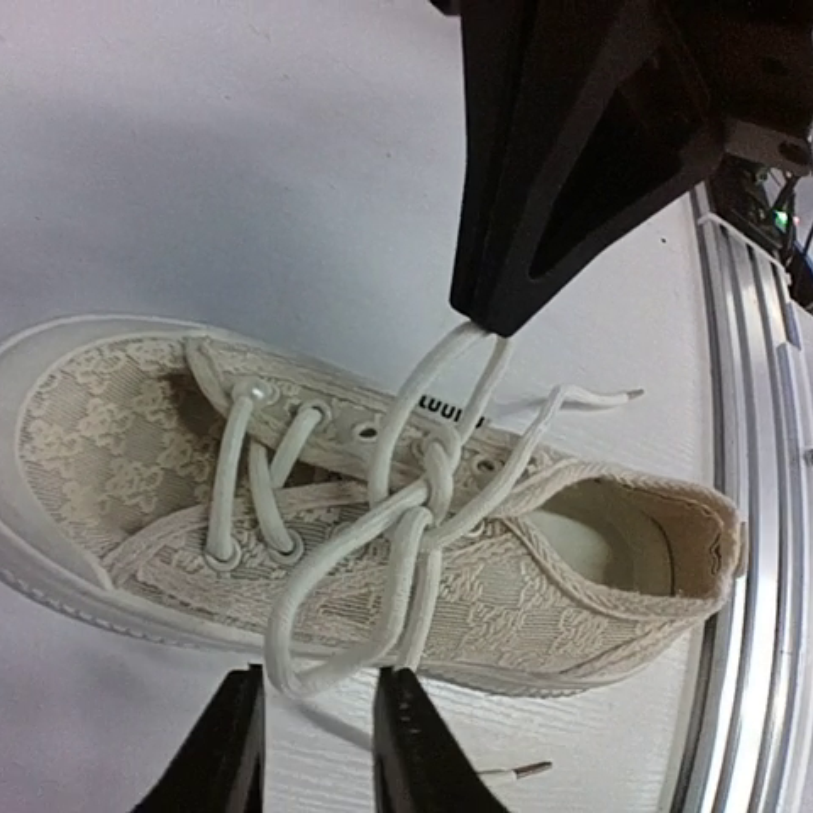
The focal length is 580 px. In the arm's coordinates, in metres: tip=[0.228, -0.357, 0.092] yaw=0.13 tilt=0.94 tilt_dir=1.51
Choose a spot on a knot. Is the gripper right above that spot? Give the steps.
Knot: at (436, 481)
Going straight down, the gripper lands at: (261, 677)
Gap right in the picture ≈ 0.029 m
Gap up in the picture ≈ 0.046 m
Picture right, in the arm's axes = (cos(yaw), sin(yaw)) = (cos(0.13), sin(0.13)) = (0.992, 0.130)
Picture up, in the arm's axes = (-sin(yaw), cos(yaw)) = (-0.130, 0.992)
Move = gap right * picture right + gap up * picture up = 0.029 * (0.992, 0.130) + 0.046 * (-0.130, 0.992) = (0.023, 0.049) m
New position = tip + move = (0.228, -0.357) + (0.023, 0.049) = (0.251, -0.308) m
Length of the move = sqrt(0.023^2 + 0.049^2) = 0.054 m
Lined up (within 0.02 m)? 0.054 >= 0.02, so no
